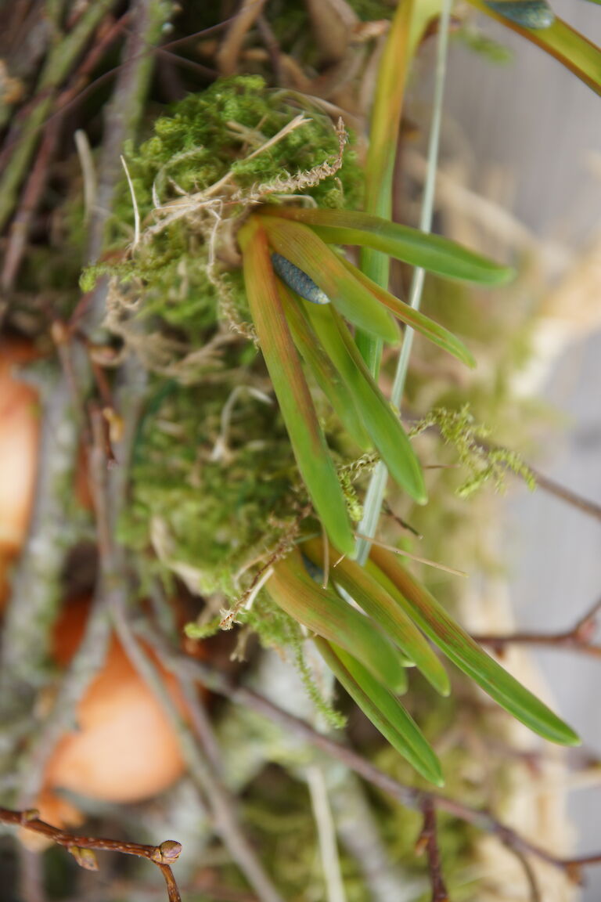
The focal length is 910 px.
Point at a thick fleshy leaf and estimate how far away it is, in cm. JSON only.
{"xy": [292, 385], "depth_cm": 13.1}
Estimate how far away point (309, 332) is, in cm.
13.8
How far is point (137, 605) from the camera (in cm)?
19.6
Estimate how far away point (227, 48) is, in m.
0.17
